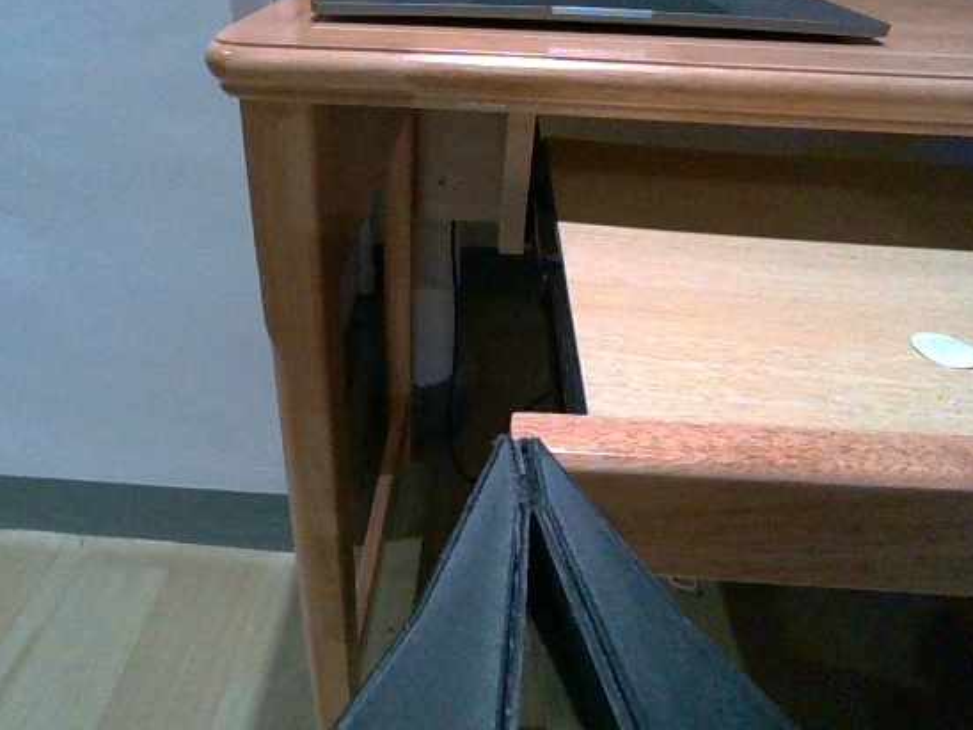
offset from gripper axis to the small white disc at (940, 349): right: 18.0 centimeters, then down: 7.8 centimeters
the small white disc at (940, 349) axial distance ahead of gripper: 15.0 centimeters
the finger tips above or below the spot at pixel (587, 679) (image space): above
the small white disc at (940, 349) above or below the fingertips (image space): above
